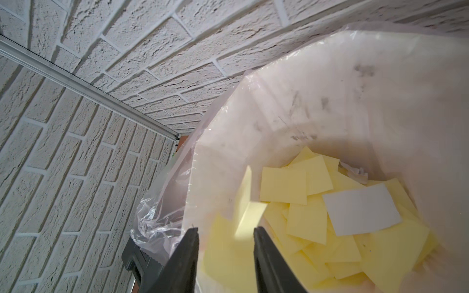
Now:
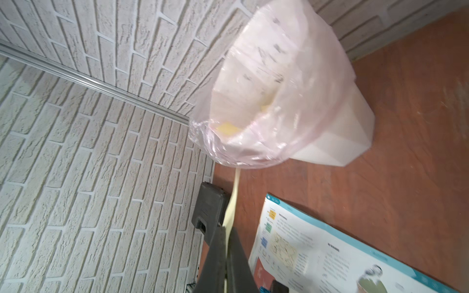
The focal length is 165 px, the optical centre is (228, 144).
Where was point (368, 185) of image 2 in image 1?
out of view
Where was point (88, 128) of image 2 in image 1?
out of view
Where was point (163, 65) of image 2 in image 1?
[103, 34]
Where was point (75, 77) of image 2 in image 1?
out of view
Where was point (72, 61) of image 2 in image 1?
out of view
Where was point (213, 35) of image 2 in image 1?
[208, 23]
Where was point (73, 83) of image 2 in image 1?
out of view
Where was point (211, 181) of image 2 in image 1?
hidden
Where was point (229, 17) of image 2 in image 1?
[247, 9]
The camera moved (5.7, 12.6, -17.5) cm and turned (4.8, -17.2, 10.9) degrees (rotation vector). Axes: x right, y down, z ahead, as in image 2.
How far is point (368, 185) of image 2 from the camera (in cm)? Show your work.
In image 1: out of view, so can't triangulate
Depth ≈ 32.3 cm
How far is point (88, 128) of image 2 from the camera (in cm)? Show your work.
In image 1: out of view, so can't triangulate
Depth ≈ 68.8 cm
